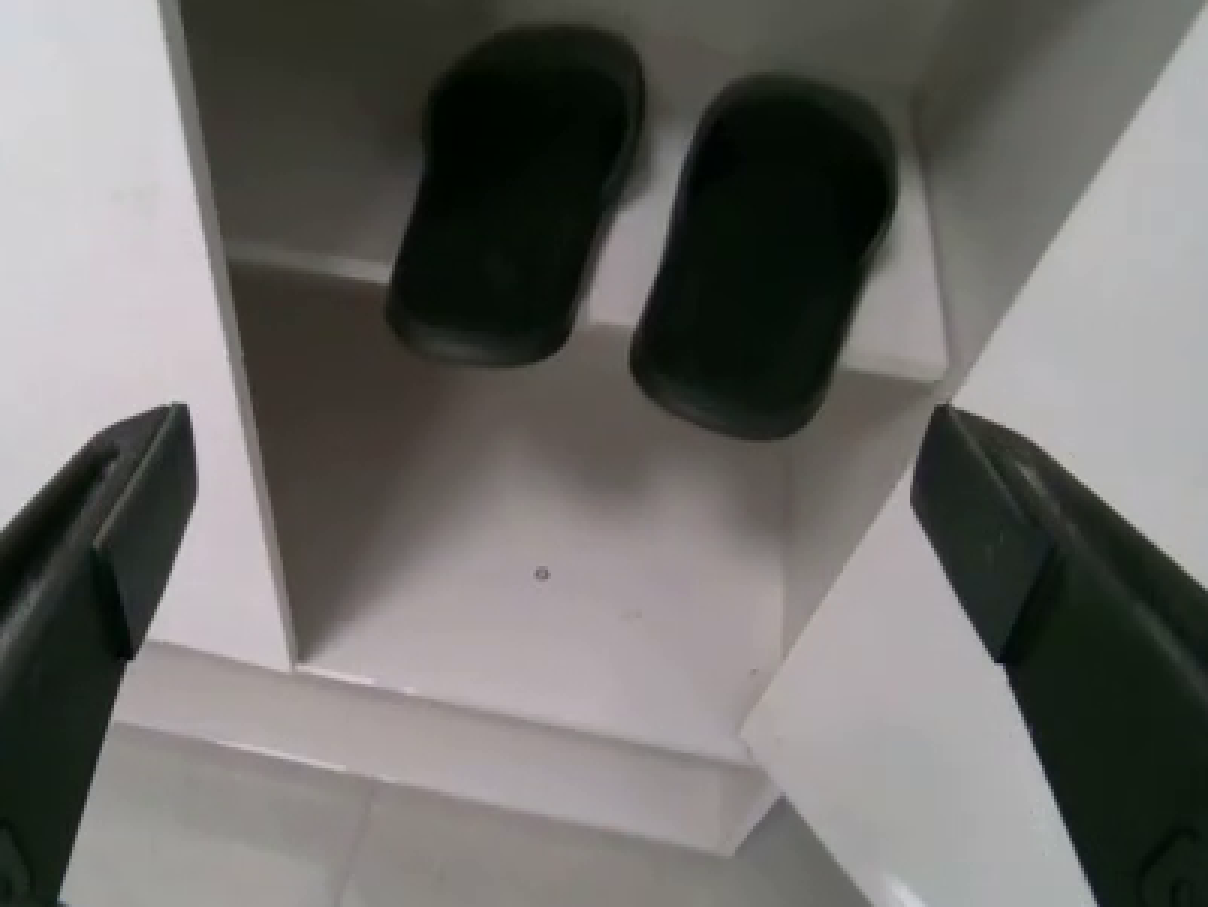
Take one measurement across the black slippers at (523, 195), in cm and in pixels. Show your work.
Real span ≈ 7.7 cm
Edge pixels: (423, 175), (612, 213)
Span in the image = sqrt((612 - 423)^2 + (213 - 175)^2) = 193 px
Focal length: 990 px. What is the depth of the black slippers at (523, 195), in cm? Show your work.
Distance from the camera = focal length * real span / span in the image = 990 * 7.7 / 193 = 39.5 cm
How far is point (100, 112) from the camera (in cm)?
28.9
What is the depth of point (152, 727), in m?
0.626
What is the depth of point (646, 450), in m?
0.587
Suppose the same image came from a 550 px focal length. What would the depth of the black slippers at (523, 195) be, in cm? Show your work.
Distance from the camera = focal length * real span / span in the image = 550 * 7.7 / 193 = 21.9 cm
